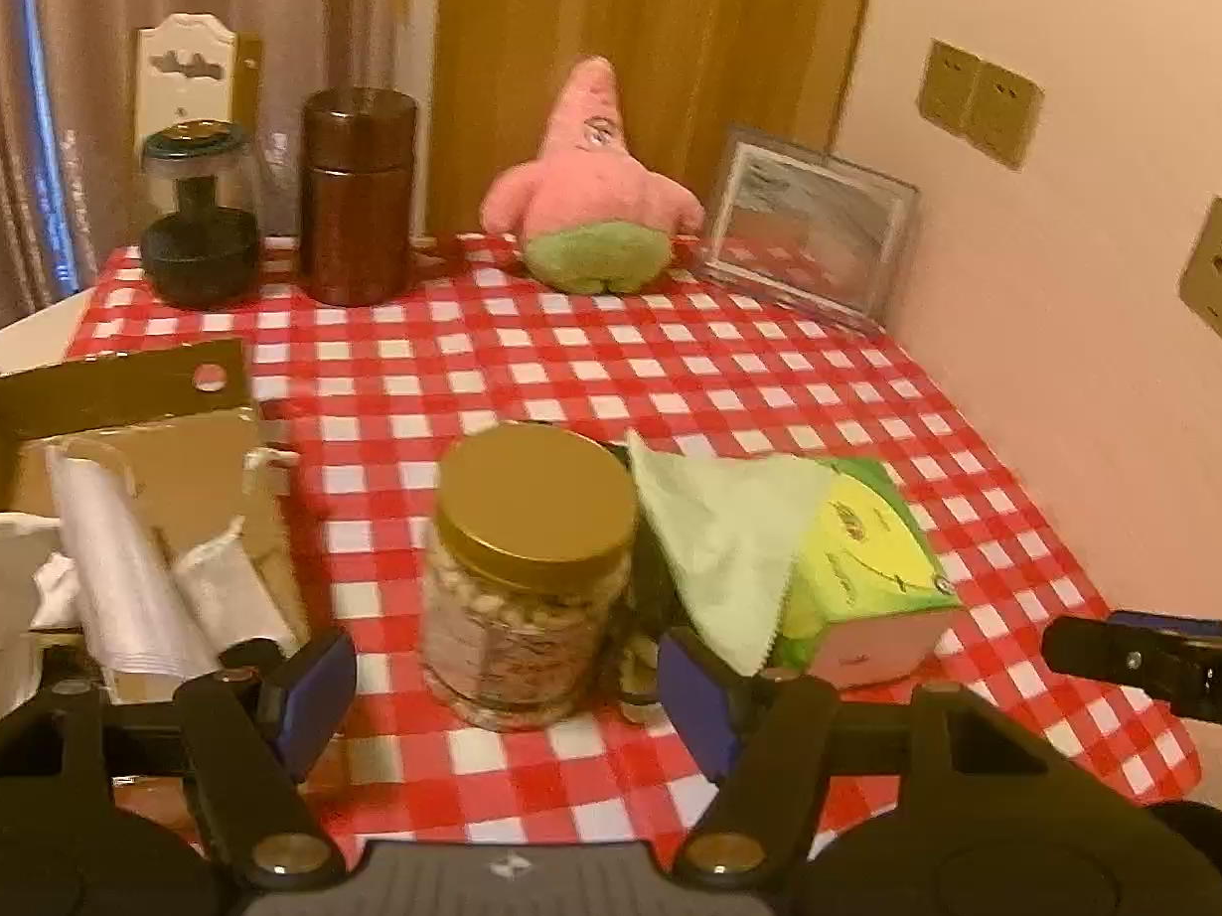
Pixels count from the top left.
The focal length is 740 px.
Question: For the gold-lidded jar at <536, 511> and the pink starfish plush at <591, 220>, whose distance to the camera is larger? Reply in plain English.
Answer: When the gold-lidded jar at <536, 511> and the pink starfish plush at <591, 220> are compared by camera distance, the farther is the pink starfish plush.

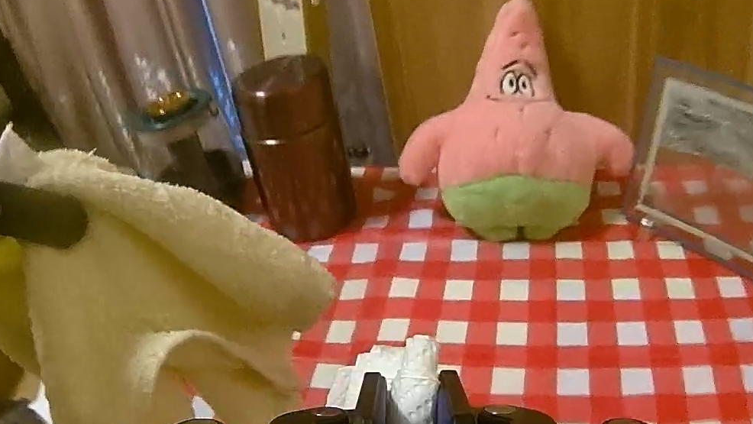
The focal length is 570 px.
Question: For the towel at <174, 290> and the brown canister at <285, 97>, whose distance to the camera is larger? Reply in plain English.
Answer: When the towel at <174, 290> and the brown canister at <285, 97> are compared by camera distance, the farther is the brown canister.

